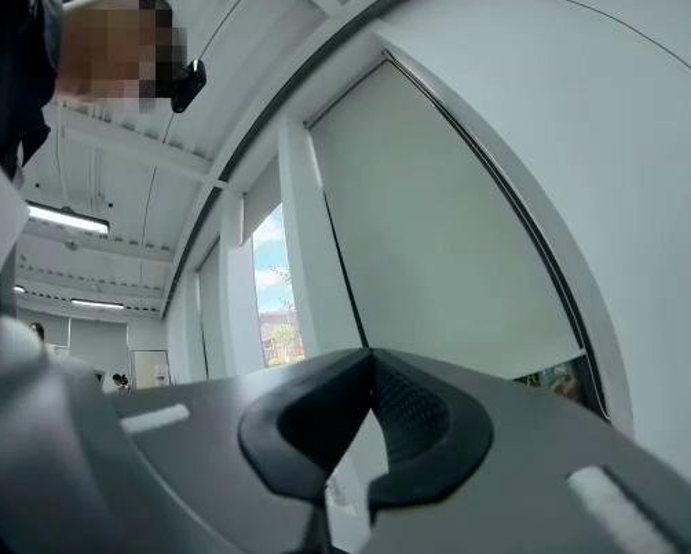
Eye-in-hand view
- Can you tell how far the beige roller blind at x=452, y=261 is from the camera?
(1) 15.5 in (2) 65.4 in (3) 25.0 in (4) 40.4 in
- (3)
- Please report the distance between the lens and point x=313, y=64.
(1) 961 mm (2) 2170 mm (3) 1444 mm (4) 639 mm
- (1)
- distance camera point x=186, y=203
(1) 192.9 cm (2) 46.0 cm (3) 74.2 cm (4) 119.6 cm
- (1)
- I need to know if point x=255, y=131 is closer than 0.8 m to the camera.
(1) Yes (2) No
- (2)
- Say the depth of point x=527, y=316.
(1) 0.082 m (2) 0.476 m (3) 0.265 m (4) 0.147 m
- (2)
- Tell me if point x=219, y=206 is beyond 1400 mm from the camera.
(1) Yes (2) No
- (1)
